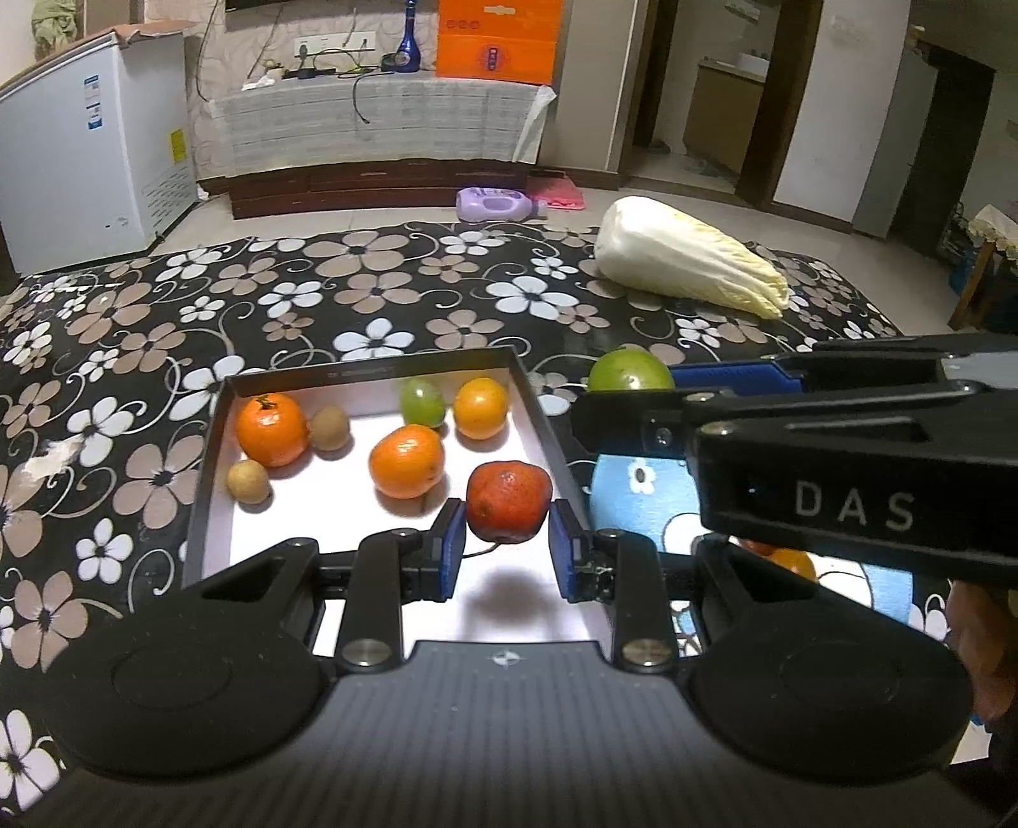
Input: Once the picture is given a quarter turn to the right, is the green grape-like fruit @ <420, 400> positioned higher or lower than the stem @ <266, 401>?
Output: Lower
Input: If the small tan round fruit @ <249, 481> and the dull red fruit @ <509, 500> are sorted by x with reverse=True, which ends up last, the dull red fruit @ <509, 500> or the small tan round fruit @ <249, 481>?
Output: The small tan round fruit
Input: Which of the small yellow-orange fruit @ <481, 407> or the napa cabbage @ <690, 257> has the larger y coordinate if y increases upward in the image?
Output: The napa cabbage
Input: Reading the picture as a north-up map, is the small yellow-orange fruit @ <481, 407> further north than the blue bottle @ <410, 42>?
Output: No
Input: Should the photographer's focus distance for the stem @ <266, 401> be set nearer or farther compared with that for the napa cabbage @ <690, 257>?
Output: Nearer
